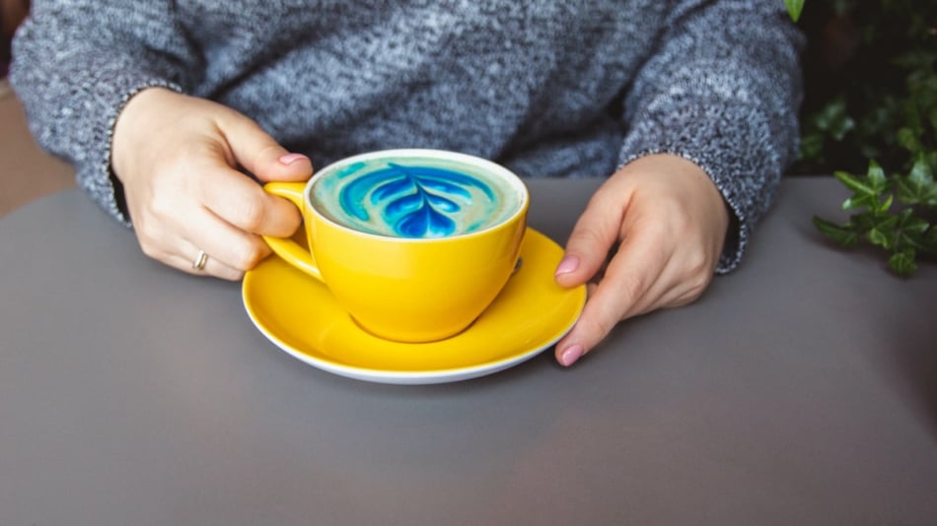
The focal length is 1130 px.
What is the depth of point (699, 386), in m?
0.507
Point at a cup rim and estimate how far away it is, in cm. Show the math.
Location: (423, 154)
Opposite edges: (303, 189), (530, 193)
Apparent size = √((530 − 303)² + (193 − 189)²) = 227 px
True size ≈ 10.9 cm
Distance from the camera = focal length × true size ÷ apparent size = 1130 × 10.9 ÷ 227 = 54.3 cm
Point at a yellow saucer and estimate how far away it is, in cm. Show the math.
Location: (404, 361)
Opposite edges: (256, 326), (576, 317)
Apparent size = √((576 − 256)² + (326 − 317)²) = 320 px
True size ≈ 14.9 cm
Distance from the camera = focal length × true size ÷ apparent size = 1130 × 14.9 ÷ 320 = 52.6 cm
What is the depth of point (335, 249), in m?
0.491
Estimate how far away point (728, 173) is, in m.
0.620
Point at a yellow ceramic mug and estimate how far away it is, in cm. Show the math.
Location: (408, 238)
Opposite edges: (266, 238), (519, 242)
Apparent size = √((519 − 266)² + (242 − 238)²) = 253 px
True size ≈ 11.4 cm
Distance from the camera = focal length × true size ÷ apparent size = 1130 × 11.4 ÷ 253 = 50.9 cm
